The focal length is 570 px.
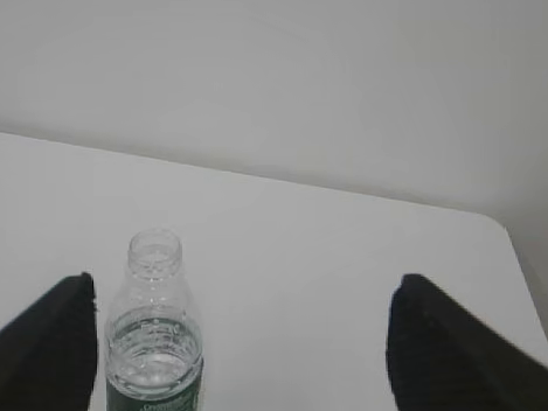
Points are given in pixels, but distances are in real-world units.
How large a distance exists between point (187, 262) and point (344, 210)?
19.1 cm

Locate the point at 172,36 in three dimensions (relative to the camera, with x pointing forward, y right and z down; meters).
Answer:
(0.587, -0.106, -0.176)

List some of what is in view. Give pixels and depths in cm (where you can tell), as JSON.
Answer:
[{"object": "Nongfu Spring water bottle", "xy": [152, 357]}, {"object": "pale wall", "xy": [243, 36], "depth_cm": 58.0}, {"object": "white worktop", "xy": [337, 306], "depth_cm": 52.7}]

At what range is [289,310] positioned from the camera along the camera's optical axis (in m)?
0.516

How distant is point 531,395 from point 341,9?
0.522 m

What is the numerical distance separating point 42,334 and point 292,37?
52.5 centimetres

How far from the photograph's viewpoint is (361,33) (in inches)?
22.30

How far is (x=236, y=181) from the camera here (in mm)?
650

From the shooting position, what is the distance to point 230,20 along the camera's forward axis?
0.570 meters

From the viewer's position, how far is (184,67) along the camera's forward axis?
608mm

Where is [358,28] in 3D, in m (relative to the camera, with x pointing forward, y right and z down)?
(0.563, 0.083, -0.175)

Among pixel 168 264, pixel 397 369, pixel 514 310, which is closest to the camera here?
pixel 397 369

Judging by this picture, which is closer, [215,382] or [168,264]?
[168,264]

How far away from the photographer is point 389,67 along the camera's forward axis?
58.6 centimetres

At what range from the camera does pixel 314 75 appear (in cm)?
59.9

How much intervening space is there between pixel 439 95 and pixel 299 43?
15.5 centimetres

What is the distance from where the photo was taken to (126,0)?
56.7cm

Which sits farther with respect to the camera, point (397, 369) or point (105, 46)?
point (105, 46)
